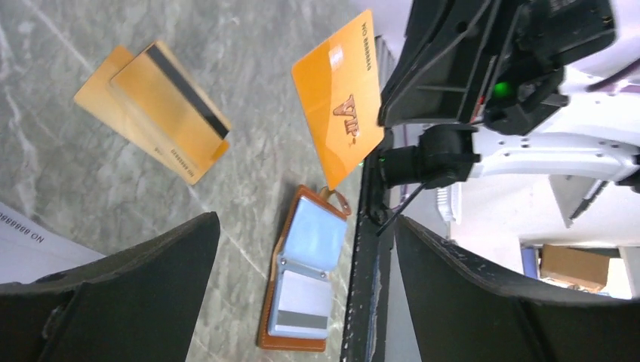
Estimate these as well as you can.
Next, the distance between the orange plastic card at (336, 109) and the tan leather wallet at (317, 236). 8.3 in
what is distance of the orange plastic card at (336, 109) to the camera 6.5 in
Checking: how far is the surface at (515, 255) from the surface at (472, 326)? 105.4 in
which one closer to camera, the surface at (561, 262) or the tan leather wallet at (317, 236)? The tan leather wallet at (317, 236)
